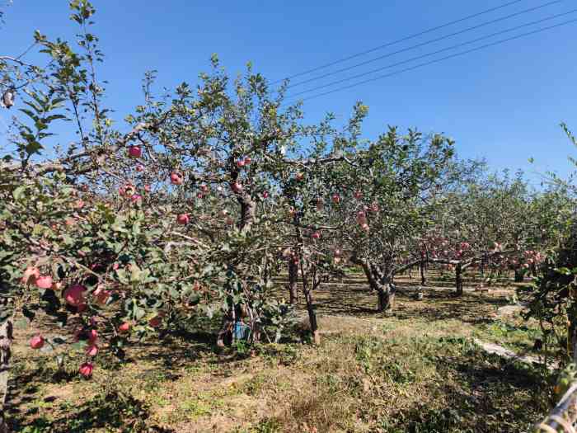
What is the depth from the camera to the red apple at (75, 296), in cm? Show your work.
Edge pixels: (75, 284), (75, 306)
Real span across the view ~ 16.4 cm
Apparent span = 306 - 284 = 22 px
Focal length ~ 310 px
Distance from the camera = focal length * real span / apparent span = 310 * 16.4 / 22 = 231.1 cm
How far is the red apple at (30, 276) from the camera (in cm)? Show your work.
Edge pixels: (23, 275), (40, 275)
Real span across the view ~ 11.7 cm
Apparent span = 40 - 23 = 17 px
Distance from the camera = focal length * real span / apparent span = 310 * 11.7 / 17 = 213.4 cm
